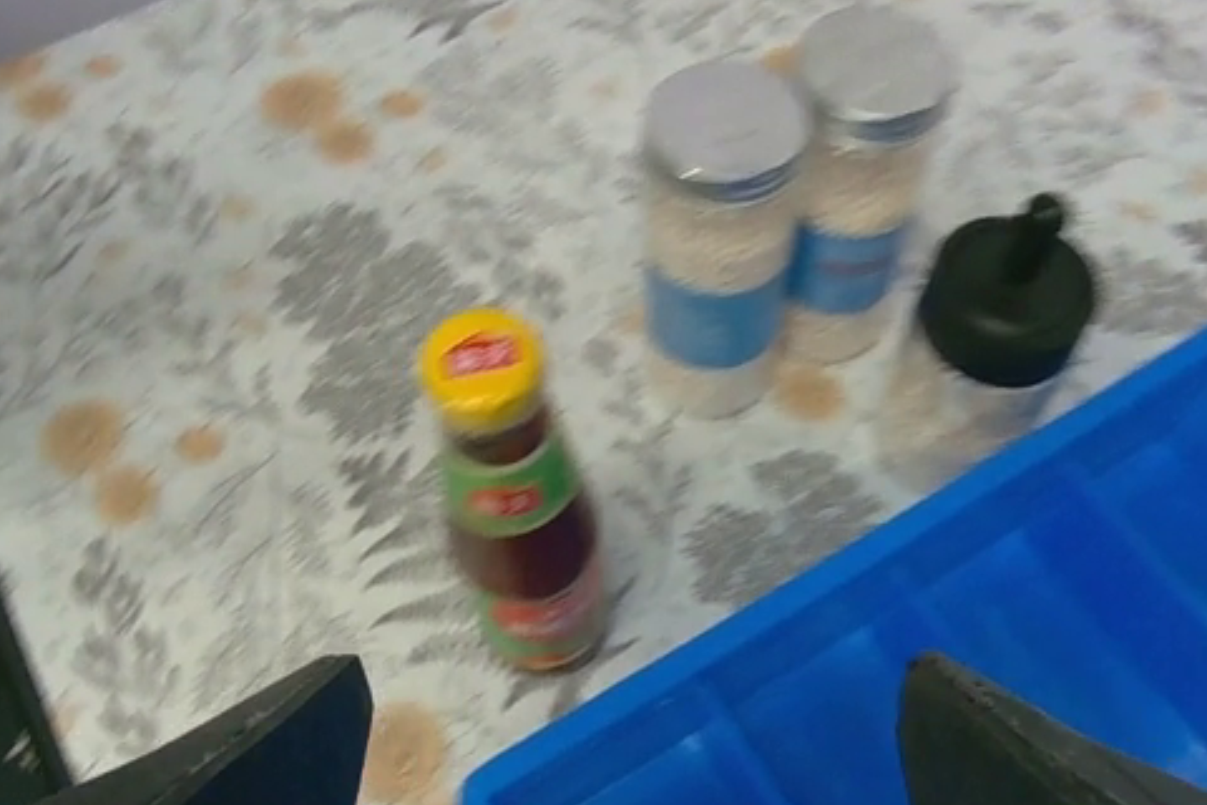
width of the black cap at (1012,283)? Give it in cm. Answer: 6 centimeters
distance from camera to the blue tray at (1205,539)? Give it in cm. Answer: 46 centimeters
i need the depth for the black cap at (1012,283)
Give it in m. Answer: 0.38 meters
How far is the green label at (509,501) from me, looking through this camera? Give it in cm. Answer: 32 centimeters
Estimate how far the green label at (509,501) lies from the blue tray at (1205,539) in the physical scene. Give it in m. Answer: 0.31 meters
